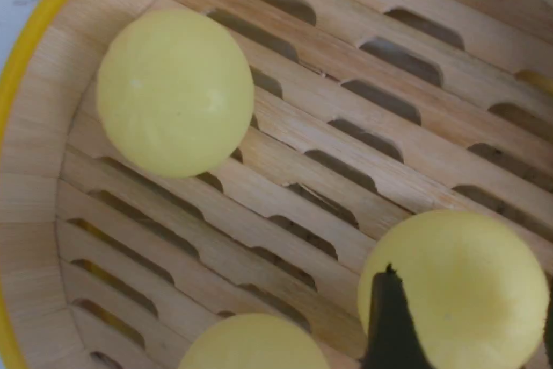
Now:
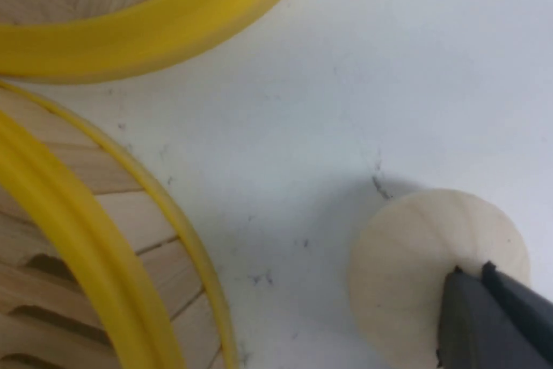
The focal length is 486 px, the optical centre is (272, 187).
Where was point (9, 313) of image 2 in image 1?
[469, 148]
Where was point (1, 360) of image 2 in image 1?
[450, 187]
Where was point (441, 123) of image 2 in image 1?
out of view
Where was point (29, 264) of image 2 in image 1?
[493, 109]
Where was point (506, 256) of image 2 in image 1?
out of view
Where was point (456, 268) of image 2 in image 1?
out of view
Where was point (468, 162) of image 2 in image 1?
out of view
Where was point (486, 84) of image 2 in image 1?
out of view
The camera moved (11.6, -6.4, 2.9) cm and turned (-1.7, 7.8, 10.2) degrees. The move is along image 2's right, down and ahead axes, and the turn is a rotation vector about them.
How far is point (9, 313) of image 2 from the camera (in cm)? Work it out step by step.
In image 1: (469, 148)
Lens distortion: small
With the camera's turn undone = (469, 148) rotated by (1.7, -7.8, -10.2) degrees = (386, 108)
Parallax in x = 386 − 9 = 377 px
Pixels from centre = 386 − 272 = 114 px
Depth = (focal length × move right − pixels from centre × move ahead) / parallax = (486 × 11.6 − 114 × 2.9) / 377 = (5637.6 − 330.6) / 377 = 5307 / 377 = 14.1 cm
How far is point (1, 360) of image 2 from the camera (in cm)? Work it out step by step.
In image 1: (450, 187)
Lens distortion: small
With the camera's turn undone = (450, 187) rotated by (1.7, -7.8, -10.2) degrees = (375, 148)
Parallax in x = 375 − 1 = 374 px
Pixels from centre = 375 − 272 = 103 px
Depth = (focal length × move right − pixels from centre × move ahead) / parallax = (486 × 11.6 − 103 × 2.9) / 374 = (5637.6 − 298.7) / 374 = 5338.9 / 374 = 14.3 cm
